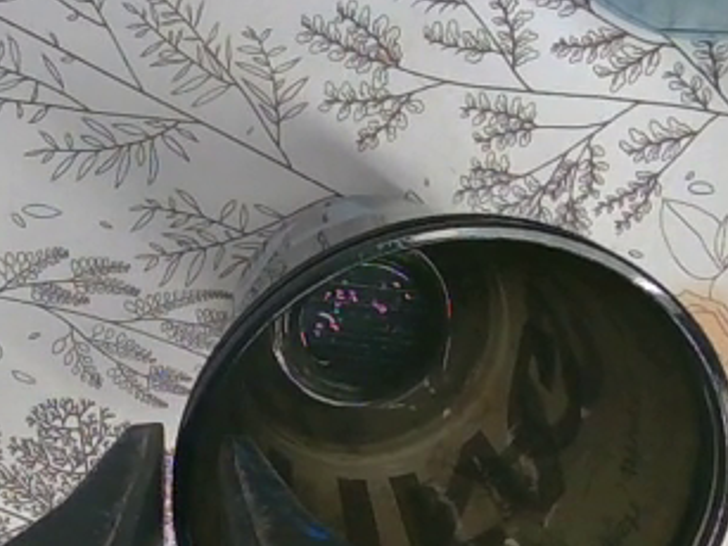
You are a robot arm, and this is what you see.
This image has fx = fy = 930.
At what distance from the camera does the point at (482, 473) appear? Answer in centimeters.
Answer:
18.8
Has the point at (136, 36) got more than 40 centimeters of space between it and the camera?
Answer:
No.
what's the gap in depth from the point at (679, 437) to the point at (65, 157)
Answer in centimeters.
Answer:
5.8
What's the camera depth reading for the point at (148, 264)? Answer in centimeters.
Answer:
23.0
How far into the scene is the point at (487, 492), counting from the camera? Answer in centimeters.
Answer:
18.5
